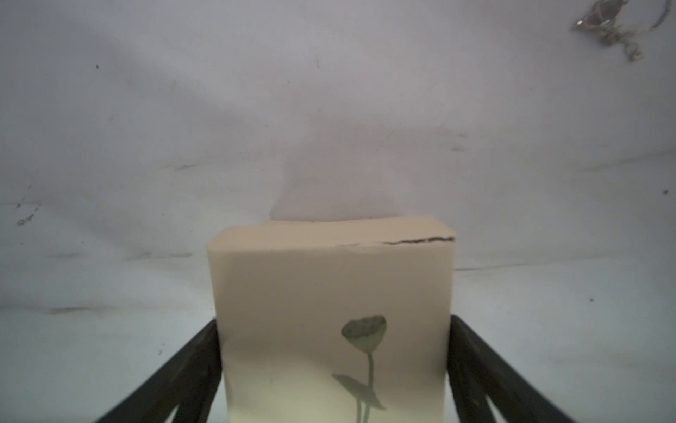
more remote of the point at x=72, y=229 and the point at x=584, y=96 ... point at x=72, y=229
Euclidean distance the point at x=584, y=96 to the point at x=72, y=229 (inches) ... 12.2
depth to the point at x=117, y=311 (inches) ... 6.1
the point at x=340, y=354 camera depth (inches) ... 3.4
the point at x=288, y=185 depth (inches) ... 5.5
